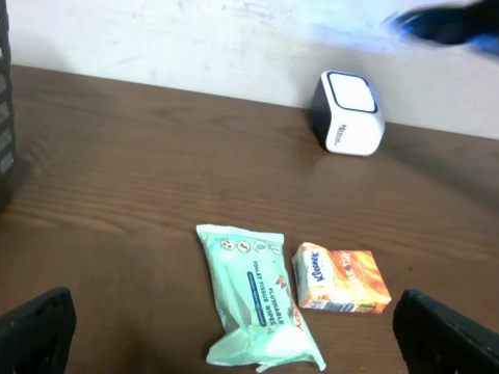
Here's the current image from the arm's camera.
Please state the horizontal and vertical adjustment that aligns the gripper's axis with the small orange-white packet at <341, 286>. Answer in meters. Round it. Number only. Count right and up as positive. (0.09, -0.12)
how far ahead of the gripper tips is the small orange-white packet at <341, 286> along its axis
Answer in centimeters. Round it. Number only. 14
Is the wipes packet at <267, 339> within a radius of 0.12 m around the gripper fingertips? No.
